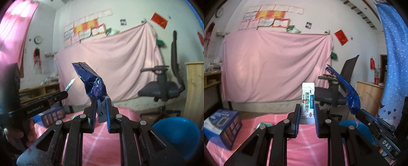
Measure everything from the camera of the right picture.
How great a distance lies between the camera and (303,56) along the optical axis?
1157mm

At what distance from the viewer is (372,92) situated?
552mm

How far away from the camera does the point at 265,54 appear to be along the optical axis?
961 mm

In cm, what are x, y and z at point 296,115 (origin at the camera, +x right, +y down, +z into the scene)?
(-1.1, 3.6, 9.0)

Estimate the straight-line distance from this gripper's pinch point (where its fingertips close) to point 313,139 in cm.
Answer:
19.8

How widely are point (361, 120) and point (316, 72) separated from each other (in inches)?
46.95

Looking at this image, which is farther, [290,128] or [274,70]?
[274,70]

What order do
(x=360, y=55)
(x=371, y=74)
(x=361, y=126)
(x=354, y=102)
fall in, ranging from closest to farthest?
(x=354, y=102) → (x=361, y=126) → (x=360, y=55) → (x=371, y=74)

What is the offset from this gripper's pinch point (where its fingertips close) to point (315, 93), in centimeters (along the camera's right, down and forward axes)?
(9.7, 4.7, 71.7)

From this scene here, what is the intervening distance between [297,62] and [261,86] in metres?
0.658

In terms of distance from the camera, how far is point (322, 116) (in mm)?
89

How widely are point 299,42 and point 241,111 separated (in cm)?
155.4

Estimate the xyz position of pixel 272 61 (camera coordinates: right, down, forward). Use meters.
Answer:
(-0.499, -0.350, 1.022)

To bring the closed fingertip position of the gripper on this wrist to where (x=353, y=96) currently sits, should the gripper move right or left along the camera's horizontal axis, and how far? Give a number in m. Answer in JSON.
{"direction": "right", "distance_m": 0.090}

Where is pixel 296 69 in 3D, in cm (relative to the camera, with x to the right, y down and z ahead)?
(-15.4, -26.1, 116.5)

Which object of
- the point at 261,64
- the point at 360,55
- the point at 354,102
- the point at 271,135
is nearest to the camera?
the point at 271,135

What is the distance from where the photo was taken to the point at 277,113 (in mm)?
1244

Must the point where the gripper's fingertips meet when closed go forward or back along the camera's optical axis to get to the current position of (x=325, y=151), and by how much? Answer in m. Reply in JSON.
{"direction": "forward", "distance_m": 0.053}

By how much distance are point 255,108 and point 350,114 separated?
4.683 feet

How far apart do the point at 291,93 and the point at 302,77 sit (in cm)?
30.2

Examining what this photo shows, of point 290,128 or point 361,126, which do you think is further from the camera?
point 361,126

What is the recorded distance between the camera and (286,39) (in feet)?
3.338

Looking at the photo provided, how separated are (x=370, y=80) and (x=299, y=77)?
2.480m

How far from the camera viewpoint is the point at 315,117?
3.70 inches

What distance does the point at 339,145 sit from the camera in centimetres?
4.5

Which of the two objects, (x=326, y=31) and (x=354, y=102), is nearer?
(x=354, y=102)

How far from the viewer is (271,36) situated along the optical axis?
0.928m
